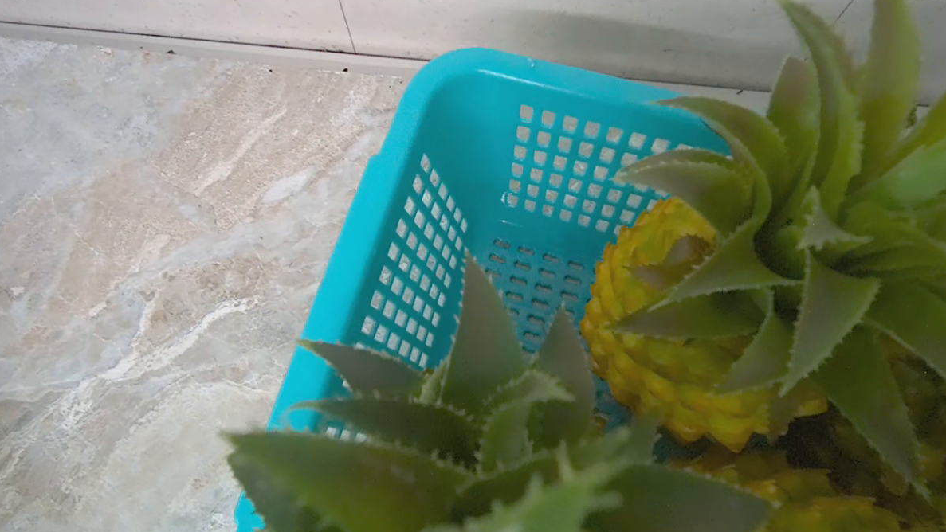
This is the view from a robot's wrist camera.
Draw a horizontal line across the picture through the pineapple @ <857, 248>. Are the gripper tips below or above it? below
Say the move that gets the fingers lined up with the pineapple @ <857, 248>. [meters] 0.089 m to the right, 0.023 m up
